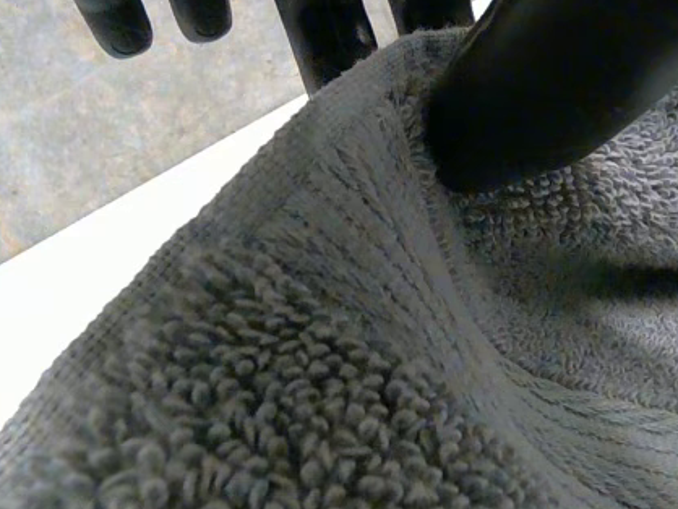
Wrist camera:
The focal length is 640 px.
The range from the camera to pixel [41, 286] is 55.7 cm.
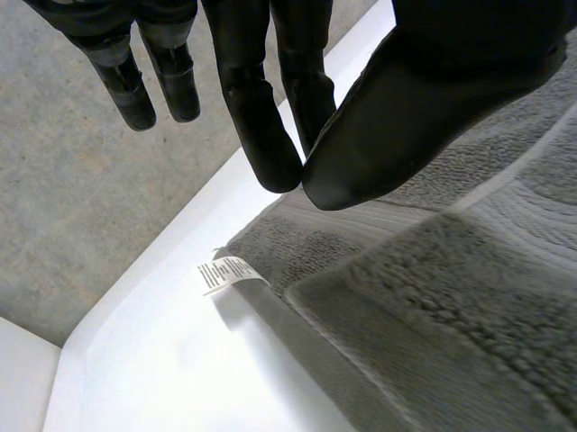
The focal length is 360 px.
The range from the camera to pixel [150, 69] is 55.9 cm.
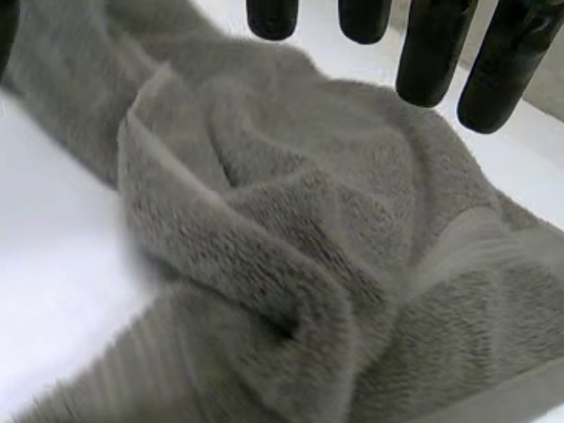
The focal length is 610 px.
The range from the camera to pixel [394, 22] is 84.8 cm.
